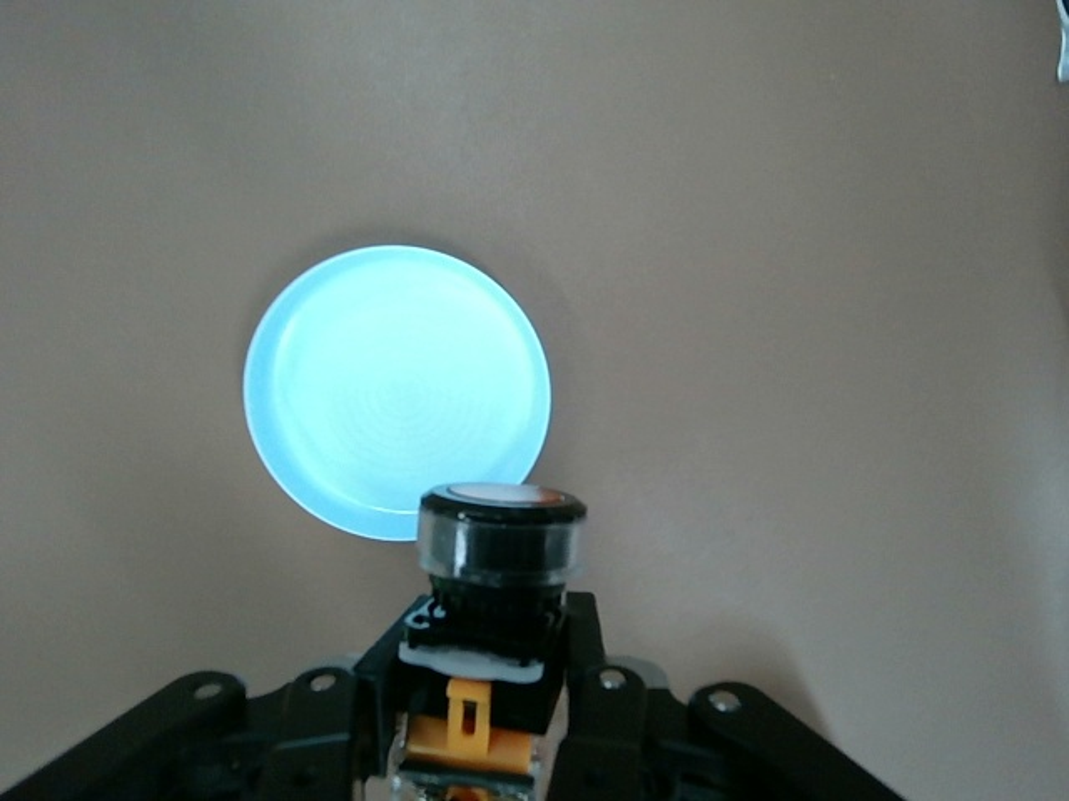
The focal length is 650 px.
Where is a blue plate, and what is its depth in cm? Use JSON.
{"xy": [398, 374], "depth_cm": 41.1}
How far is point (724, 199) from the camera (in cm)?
41.2
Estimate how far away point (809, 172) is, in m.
0.413
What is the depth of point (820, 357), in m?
0.441
